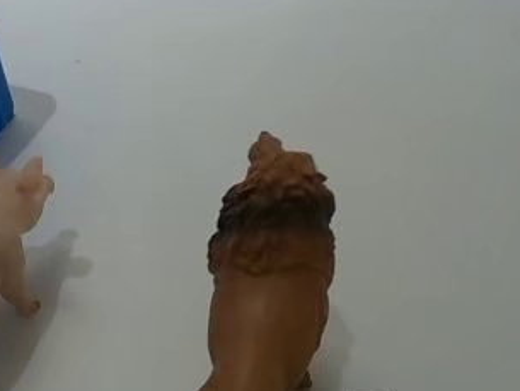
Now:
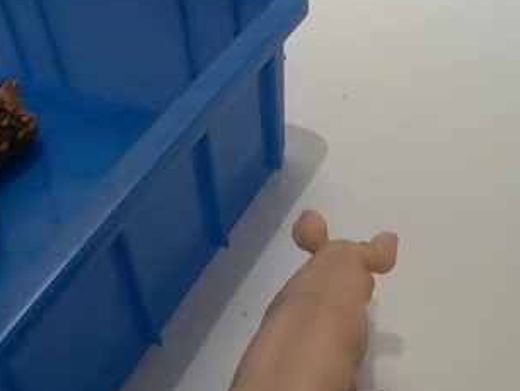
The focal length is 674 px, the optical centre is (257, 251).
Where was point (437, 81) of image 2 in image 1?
[167, 43]
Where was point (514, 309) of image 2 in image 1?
[201, 222]
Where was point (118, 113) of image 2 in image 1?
out of view
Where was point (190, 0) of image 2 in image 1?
out of view
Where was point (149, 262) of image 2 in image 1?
out of view
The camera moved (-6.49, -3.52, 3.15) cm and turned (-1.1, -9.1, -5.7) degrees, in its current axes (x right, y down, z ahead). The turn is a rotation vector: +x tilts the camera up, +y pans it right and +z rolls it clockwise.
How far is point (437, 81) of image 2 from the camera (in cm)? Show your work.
In image 1: (167, 43)
Lens distortion: small
With the camera's turn undone = (167, 43) rotated by (1.1, 9.1, 5.7) degrees = (296, 27)
Disparity in x = 296 − 437 = -141 px
Pixels from centre = 296 − 257 = 39 px
Depth = (focal length × move right − pixels from centre × move ahead) / disparity = (674 × (-6.49) − 39 × 3.15) / (-141) = (-4374.26 − 122.85) / (-141) = -4497.11 / (-141) = 31.9 cm
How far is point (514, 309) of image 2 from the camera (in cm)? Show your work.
In image 1: (201, 222)
Lens distortion: small
With the camera's turn undone = (201, 222) rotated by (1.1, 9.1, 5.7) degrees = (312, 209)
Disparity in x = 312 − 514 = -202 px
Pixels from centre = 312 − 257 = 55 px
Depth = (focal length × move right − pixels from centre × move ahead) / disparity = (674 × (-6.49) − 55 × 3.15) / (-202) = (-4374.26 − 173.25) / (-202) = -4547.51 / (-202) = 22.5 cm
